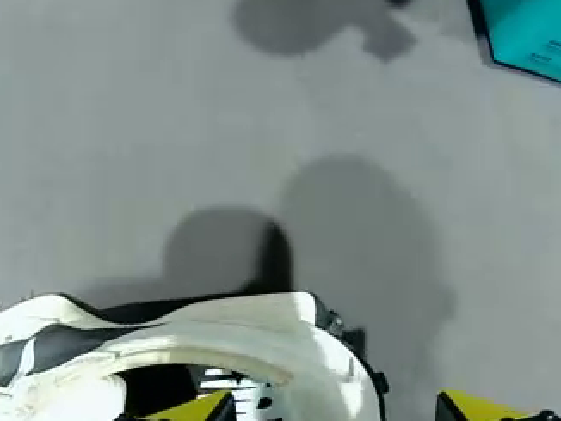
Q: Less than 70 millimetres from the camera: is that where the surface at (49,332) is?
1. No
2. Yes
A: 1. No
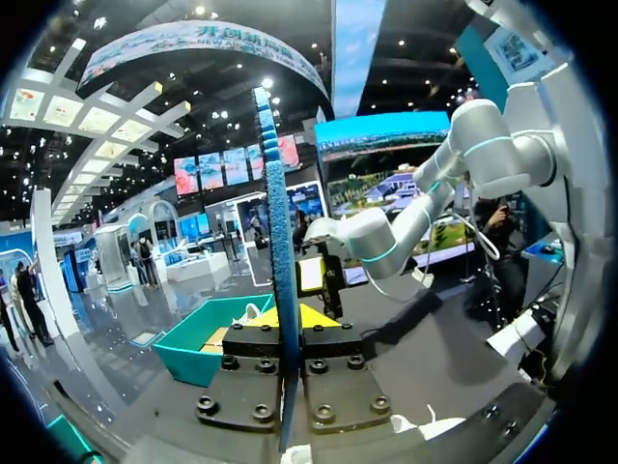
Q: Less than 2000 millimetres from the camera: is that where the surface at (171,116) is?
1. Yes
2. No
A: 2. No
